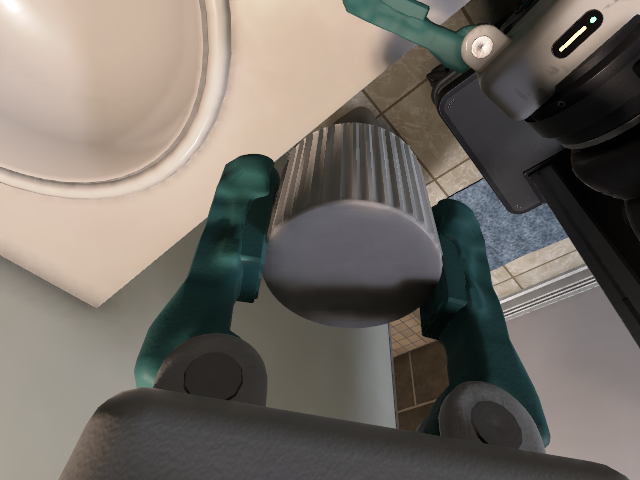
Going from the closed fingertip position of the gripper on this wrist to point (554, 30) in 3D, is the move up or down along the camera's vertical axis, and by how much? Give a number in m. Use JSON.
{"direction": "up", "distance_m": 0.073}

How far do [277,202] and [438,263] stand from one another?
0.144 ft

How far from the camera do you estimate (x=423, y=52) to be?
106.7 cm

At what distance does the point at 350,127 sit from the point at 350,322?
5.6 cm

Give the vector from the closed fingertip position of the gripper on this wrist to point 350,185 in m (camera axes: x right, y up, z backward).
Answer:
(-0.002, 0.003, 0.034)

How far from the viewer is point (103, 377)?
1.618 ft

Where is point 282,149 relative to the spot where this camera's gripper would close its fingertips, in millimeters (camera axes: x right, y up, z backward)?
(-43, 72, -228)

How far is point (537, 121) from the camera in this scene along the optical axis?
0.609 feet

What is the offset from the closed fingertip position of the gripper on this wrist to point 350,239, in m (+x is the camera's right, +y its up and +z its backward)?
(-0.002, -0.010, 0.032)

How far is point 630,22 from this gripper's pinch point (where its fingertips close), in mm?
130

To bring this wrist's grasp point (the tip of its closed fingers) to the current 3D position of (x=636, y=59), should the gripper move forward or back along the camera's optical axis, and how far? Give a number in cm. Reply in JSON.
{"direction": "forward", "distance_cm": 2.0}

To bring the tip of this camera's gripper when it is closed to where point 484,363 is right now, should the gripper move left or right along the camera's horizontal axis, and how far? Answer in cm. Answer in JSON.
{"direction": "right", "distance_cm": 2.5}

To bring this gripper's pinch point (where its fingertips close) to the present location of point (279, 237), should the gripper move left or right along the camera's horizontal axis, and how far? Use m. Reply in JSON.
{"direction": "left", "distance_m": 0.019}

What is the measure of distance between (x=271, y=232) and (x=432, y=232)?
0.124 ft

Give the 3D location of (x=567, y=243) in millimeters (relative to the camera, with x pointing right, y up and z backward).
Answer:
(936, -13, -1468)

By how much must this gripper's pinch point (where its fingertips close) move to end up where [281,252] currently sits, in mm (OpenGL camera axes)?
(-19, -13, 28)

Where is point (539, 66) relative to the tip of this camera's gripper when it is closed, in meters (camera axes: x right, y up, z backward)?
(0.082, 0.062, -0.038)

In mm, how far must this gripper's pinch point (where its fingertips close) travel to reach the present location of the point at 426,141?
1202

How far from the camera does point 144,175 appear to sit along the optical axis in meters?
0.369

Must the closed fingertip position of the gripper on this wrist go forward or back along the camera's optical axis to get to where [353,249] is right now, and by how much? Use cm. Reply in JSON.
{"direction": "back", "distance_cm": 3.0}
